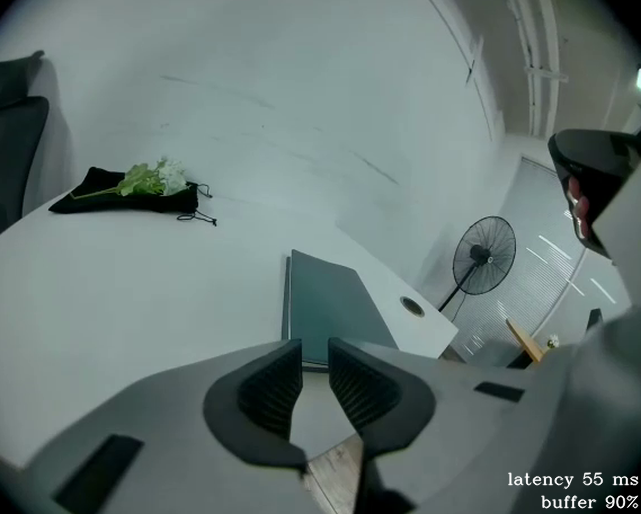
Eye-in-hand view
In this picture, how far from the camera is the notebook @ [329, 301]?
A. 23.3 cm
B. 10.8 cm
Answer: A.
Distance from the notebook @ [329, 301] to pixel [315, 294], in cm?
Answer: 2.1 cm
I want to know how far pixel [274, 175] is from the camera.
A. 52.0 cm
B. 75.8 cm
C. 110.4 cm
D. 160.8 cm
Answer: A.
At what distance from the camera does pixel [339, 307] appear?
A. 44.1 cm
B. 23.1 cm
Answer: B.
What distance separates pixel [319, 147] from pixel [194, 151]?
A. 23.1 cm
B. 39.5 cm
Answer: B.
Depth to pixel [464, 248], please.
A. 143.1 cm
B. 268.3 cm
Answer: A.
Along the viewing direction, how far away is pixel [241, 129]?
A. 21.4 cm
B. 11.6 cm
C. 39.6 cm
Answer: C.
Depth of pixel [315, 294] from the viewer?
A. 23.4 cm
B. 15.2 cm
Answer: A.
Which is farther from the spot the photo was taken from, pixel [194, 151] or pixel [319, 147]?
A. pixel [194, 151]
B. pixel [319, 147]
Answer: B.
